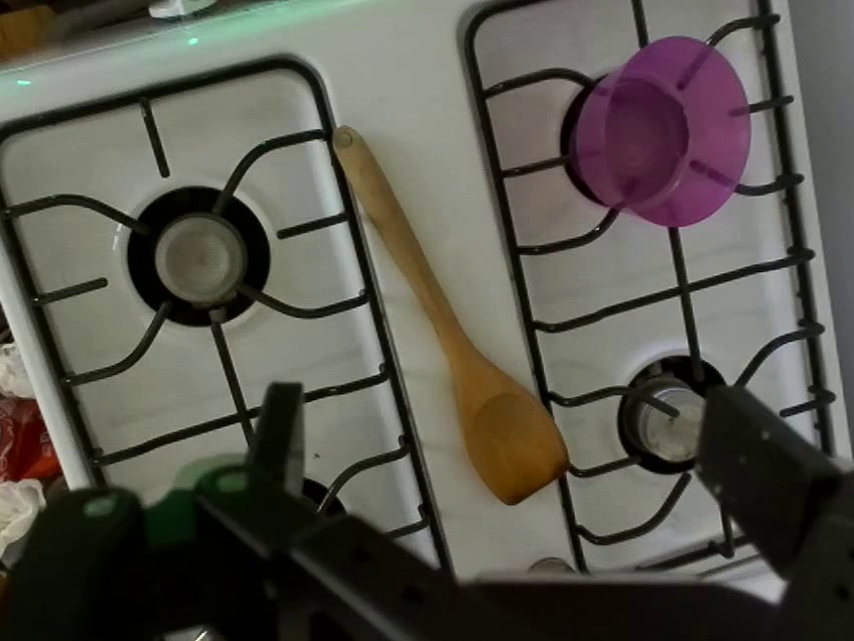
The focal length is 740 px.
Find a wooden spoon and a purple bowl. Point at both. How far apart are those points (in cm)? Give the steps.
Wooden spoon: pixel (517, 451), depth ≈ 55.7 cm
Purple bowl: pixel (664, 125), depth ≈ 53.2 cm
Difference across the image ≈ 25.9 cm
Depth difference = 55.7 − 53.2 = 2.5 cm
Distance = √(difference across the image² + depth difference²) = √(25.9² + 2.5²) = 26.0 cm
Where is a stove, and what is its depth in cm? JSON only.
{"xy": [198, 279], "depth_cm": 52.5}
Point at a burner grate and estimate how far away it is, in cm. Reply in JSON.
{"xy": [722, 546], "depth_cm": 61.0}
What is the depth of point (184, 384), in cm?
54.5
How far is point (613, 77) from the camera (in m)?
0.482
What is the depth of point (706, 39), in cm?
54.5
